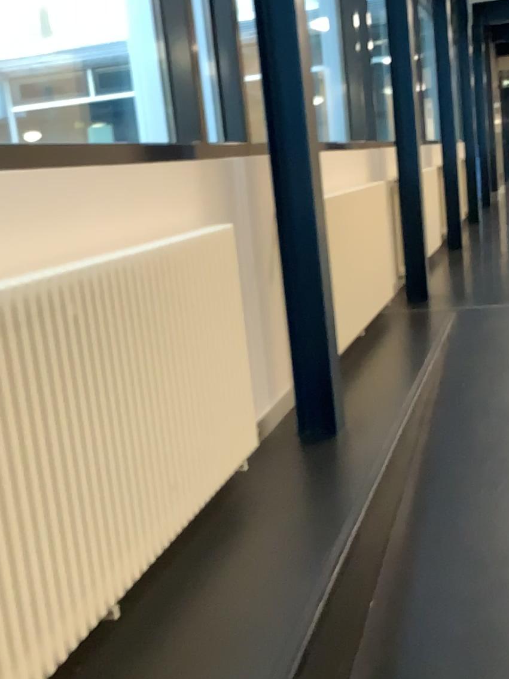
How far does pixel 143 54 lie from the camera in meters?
3.22

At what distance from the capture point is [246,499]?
9.90 feet

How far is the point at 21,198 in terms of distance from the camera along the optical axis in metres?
2.05

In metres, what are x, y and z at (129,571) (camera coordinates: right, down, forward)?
(-0.29, 0.54, 2.24)

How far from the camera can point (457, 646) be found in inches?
100

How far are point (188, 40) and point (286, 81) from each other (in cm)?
38

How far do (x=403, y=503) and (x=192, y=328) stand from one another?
3.55 feet

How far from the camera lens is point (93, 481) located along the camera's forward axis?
2.08m

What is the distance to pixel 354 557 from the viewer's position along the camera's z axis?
2648 millimetres

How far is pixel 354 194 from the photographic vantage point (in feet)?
16.3

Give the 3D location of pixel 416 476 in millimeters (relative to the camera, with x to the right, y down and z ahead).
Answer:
(609, 514, 3586)

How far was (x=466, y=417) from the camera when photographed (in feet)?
13.5

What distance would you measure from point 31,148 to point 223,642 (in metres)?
1.16

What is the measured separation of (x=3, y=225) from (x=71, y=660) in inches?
37.2

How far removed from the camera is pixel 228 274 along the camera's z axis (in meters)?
3.00

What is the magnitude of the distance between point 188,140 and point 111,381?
1494 mm

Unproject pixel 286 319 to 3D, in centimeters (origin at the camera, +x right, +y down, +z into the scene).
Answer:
(12, -7, 359)
